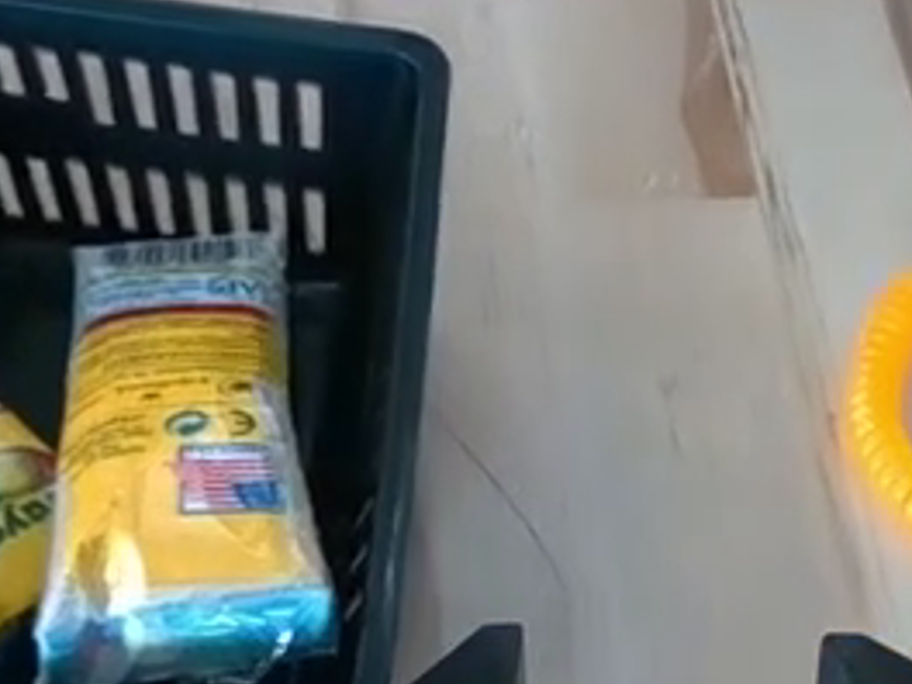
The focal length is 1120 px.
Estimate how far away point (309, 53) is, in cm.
17.5
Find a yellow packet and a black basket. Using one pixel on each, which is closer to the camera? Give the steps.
Yellow packet: pixel (191, 592), depth ≈ 13.5 cm
Black basket: pixel (115, 115), depth ≈ 18.5 cm
Depths: 13.5 < 18.5
Answer: yellow packet
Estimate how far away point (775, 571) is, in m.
0.211
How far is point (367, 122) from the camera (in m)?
0.185
